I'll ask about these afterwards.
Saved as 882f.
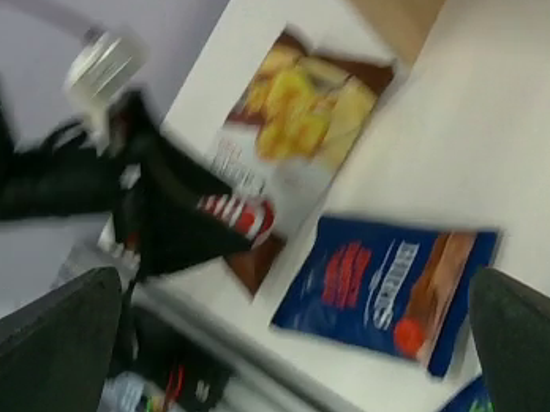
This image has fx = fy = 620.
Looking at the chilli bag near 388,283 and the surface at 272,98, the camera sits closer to the chilli bag near 388,283.
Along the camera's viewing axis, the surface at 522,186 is 530 mm out.
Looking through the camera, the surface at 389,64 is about 637 mm away.
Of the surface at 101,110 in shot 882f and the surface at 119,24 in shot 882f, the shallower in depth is the surface at 101,110 in shot 882f.
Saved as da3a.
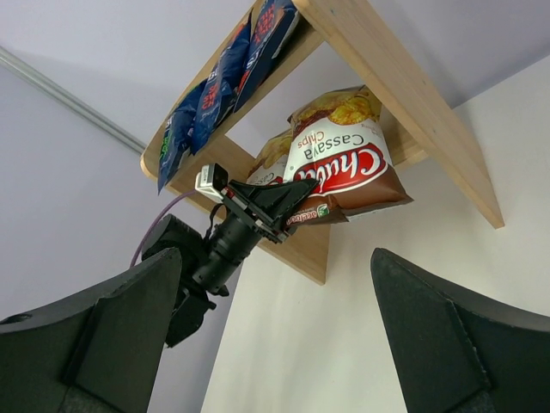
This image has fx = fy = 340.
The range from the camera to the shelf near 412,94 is 460 mm.
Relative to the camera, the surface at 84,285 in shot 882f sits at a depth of 129 mm.
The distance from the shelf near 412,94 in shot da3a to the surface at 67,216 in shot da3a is 871 mm.
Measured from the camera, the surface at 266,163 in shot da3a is 642 mm away.
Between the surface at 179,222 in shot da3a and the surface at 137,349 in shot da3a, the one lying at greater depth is the surface at 179,222 in shot da3a.
